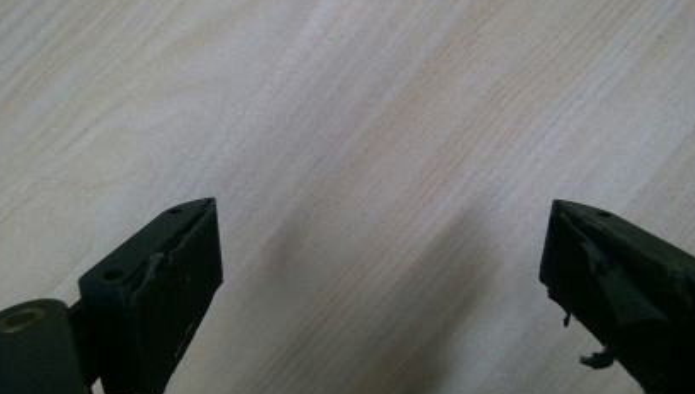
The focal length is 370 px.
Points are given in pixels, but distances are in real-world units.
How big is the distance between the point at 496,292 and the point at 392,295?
36 millimetres

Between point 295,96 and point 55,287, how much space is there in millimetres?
110

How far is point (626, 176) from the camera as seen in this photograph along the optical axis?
0.431 feet

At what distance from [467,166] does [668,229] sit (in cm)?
7.4

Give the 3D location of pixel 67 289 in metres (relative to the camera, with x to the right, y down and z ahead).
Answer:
(-0.100, 0.033, 0.131)

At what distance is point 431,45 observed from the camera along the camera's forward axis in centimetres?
13.6

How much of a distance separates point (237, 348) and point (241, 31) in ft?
0.376

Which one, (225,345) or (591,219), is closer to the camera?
(591,219)

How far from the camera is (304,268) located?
131 millimetres

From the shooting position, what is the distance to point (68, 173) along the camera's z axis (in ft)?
0.441

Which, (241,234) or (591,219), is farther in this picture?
(241,234)

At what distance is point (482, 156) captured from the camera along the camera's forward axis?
133mm

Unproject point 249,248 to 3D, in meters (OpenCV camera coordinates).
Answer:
(-0.035, 0.018, 0.132)

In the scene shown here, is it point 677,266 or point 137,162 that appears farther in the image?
point 137,162

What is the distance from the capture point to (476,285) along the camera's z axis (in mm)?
129

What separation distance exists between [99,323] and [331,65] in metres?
0.108

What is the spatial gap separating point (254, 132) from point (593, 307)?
11.3 cm

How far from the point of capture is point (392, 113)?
0.441 feet

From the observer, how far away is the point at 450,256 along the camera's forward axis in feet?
0.427

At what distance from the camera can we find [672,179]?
131 mm

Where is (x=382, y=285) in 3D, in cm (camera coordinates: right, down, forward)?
(1.2, 3.1, 13.0)
